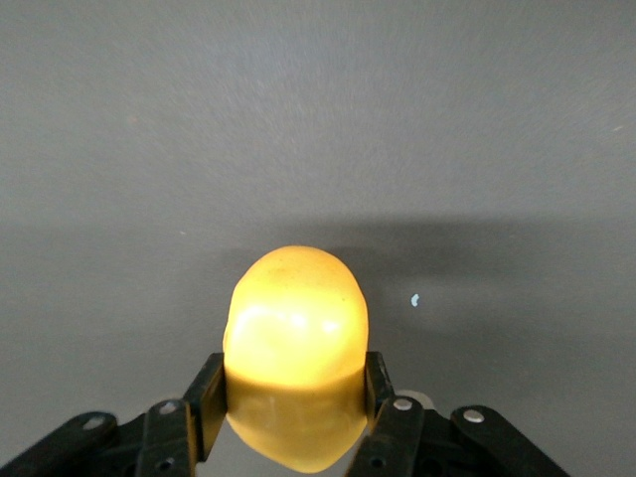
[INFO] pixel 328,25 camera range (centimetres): 17.9
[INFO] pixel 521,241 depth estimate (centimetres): 19.2
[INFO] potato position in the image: 295,348
